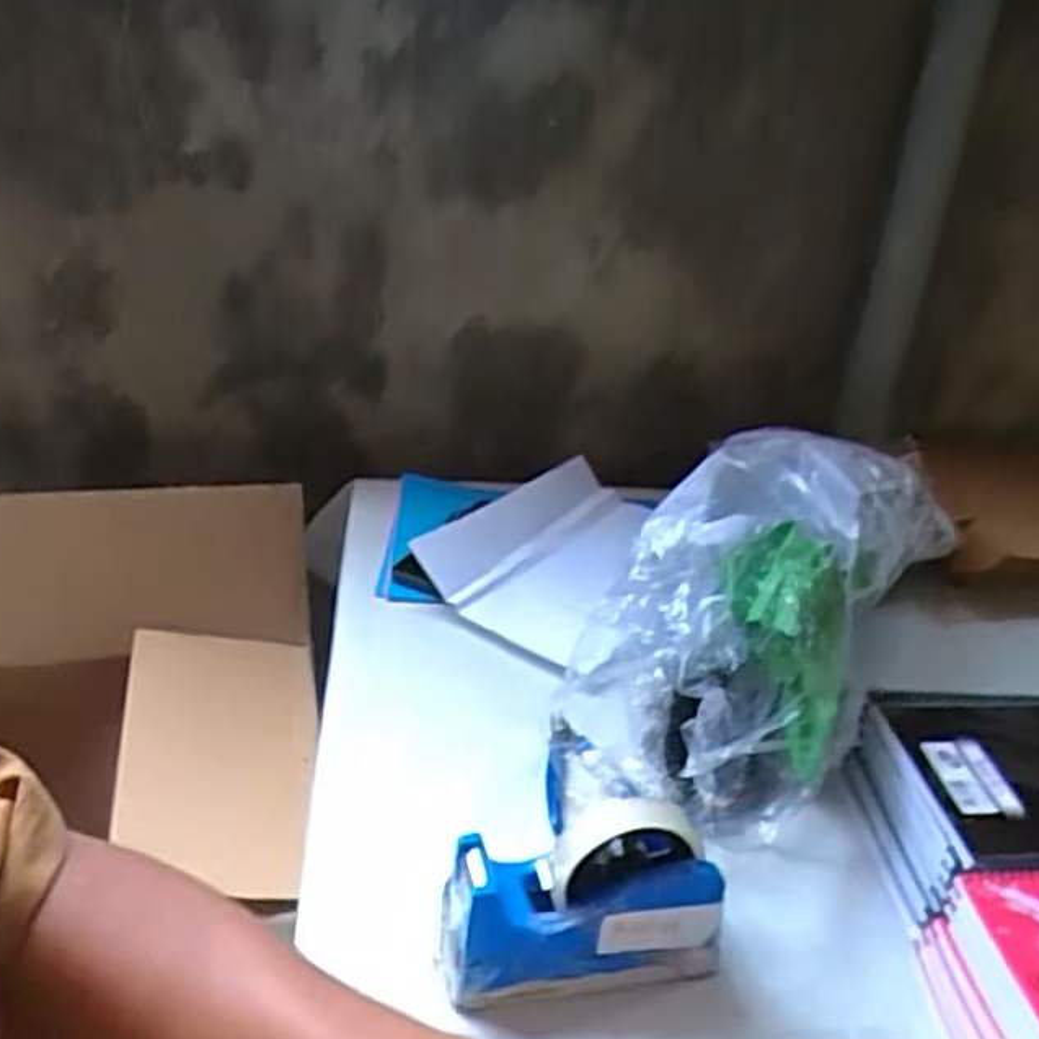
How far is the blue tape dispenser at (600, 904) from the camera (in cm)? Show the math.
Edge pixels: (442, 917), (723, 878)
Real size: about 16.2 cm
Apparent size = sqrt((723 - 442)^2 + (917 - 878)^2) = 284 px
Focal length: about 1000 px
Distance = focal length * real size / apparent size = 1000 * 16.2 / 284 = 57.0 cm
